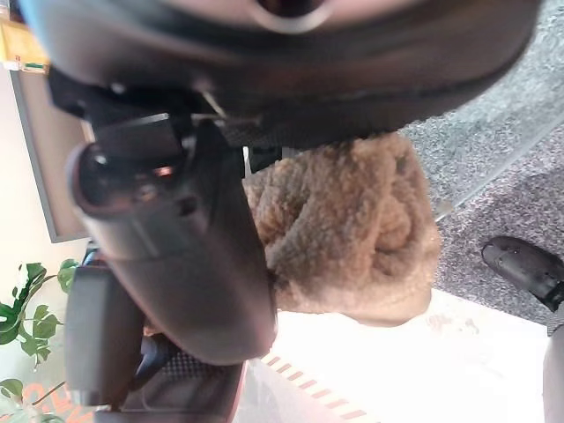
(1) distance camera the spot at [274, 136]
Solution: approx. 6.5 cm
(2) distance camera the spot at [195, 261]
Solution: approx. 6.7 cm
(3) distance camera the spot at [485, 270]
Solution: approx. 50.8 cm
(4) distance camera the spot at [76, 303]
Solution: approx. 13.5 cm
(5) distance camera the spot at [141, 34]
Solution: approx. 4.2 cm
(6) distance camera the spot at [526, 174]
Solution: approx. 43.4 cm
